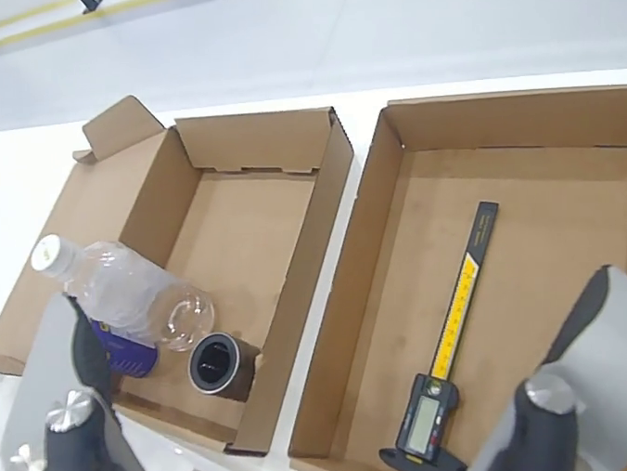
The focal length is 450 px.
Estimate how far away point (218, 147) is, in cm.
50.8
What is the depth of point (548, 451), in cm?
7.4
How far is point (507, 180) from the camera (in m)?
0.392
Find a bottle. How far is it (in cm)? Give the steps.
Location: (116, 286)
Edges: (103, 322), (142, 256)
Span in the image = √((142 − 103)² + (322 − 256)²) = 77 px
Real span ≈ 6.4 cm
Distance = focal length × real span / span in the image = 450 × 6.4 / 77 = 37.4 cm
